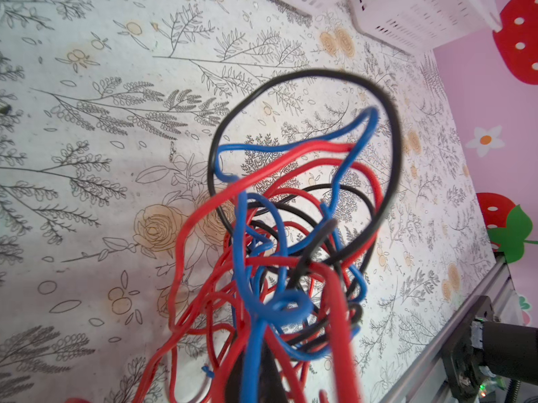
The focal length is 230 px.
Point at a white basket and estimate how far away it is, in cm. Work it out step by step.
Location: (415, 26)
Opposite edges: (355, 27), (501, 27)
Apparent size = 501 - 355 = 146 px
Physical size ≈ 20.2 cm
Depth = focal length · physical size / apparent size = 230 · 20.2 / 146 = 31.8 cm
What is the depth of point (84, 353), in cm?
10.5
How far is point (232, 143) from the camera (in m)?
0.170
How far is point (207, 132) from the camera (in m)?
0.160
